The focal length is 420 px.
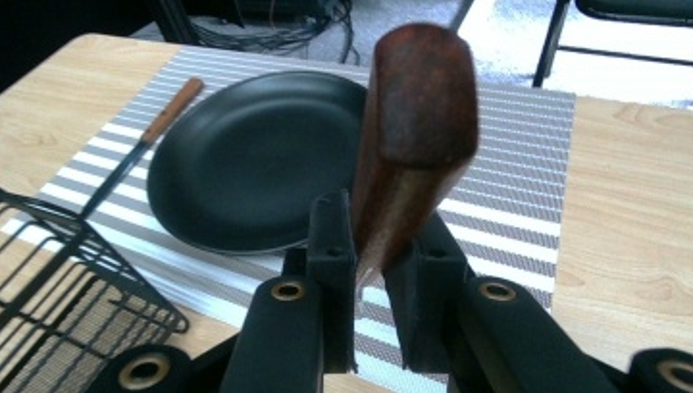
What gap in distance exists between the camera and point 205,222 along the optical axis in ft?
1.072

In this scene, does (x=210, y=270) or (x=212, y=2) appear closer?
(x=210, y=270)

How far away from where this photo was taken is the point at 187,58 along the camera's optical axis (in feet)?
1.692

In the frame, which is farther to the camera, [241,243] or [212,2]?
[212,2]

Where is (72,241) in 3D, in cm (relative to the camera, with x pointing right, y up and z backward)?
(-12.8, -2.1, -18.8)

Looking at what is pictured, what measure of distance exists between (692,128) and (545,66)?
727 mm

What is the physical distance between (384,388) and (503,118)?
253mm

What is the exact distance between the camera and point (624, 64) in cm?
132.5

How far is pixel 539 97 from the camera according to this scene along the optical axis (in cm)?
38.9

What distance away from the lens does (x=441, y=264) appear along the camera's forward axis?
2.99 inches

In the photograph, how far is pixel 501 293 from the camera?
2.85 inches

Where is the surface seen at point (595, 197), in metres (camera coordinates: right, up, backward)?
(0.182, -0.001, -0.315)

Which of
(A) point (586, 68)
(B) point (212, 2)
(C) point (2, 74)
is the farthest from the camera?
(B) point (212, 2)

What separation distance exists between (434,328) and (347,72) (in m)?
0.398

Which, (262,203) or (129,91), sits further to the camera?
(129,91)

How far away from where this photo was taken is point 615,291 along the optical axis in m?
0.269

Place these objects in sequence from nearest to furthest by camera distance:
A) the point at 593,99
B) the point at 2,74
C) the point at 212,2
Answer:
the point at 593,99 < the point at 2,74 < the point at 212,2

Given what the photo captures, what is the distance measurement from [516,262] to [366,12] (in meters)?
1.630

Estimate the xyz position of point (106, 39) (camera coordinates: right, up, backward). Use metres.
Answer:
(-0.340, 0.223, -0.579)

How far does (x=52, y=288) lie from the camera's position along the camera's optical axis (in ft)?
1.022

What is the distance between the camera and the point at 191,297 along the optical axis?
301 millimetres

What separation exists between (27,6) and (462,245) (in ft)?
4.221

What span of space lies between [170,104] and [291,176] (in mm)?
186
